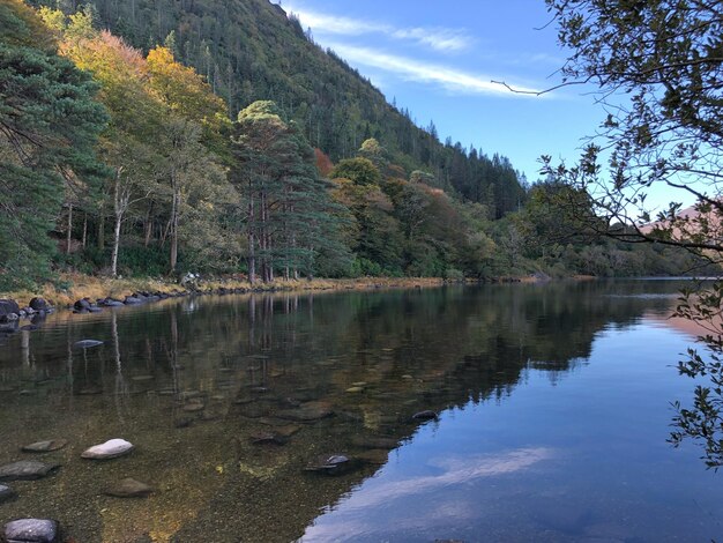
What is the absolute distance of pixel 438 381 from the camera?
8.87 m

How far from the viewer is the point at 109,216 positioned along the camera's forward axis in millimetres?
32906

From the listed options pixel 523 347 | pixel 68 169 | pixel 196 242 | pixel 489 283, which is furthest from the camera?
pixel 489 283

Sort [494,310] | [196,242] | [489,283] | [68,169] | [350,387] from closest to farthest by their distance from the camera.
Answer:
[350,387], [68,169], [494,310], [196,242], [489,283]

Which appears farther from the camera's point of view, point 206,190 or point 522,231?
point 206,190

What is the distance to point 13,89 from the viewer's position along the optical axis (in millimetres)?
11742

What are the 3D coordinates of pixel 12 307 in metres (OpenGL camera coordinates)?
(-12.54, -1.31, -16.98)

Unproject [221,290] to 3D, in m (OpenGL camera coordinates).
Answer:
(-10.41, -1.41, -35.09)

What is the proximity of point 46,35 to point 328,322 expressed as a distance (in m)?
21.2

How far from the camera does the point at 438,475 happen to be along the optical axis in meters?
4.94

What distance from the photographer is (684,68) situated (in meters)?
3.01

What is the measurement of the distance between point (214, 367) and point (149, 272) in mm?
26225

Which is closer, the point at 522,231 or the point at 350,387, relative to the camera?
the point at 522,231

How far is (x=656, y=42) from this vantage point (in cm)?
299

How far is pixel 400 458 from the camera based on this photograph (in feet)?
17.5

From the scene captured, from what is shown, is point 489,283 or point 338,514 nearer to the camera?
point 338,514

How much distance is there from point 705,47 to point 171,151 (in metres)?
33.2

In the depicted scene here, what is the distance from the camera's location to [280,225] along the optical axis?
4128 cm

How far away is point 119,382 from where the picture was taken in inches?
332

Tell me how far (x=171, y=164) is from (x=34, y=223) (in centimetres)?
1861

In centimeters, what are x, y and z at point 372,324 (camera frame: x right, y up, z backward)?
(41, -198, -1780)

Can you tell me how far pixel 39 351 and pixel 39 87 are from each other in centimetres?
657

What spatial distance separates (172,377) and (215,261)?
2856 cm
